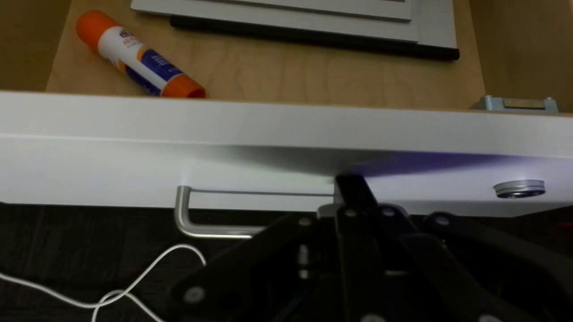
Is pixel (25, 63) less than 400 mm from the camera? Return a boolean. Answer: True
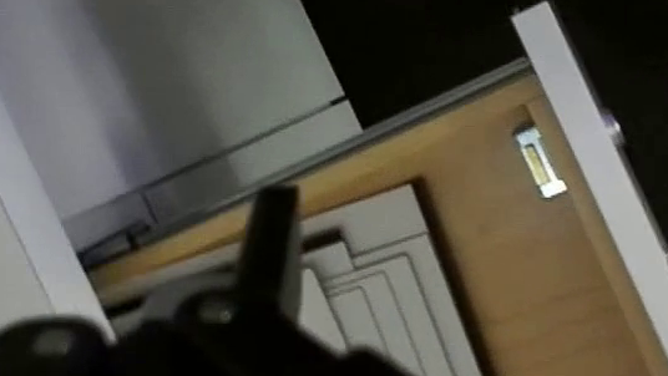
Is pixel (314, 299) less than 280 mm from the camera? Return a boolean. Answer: False
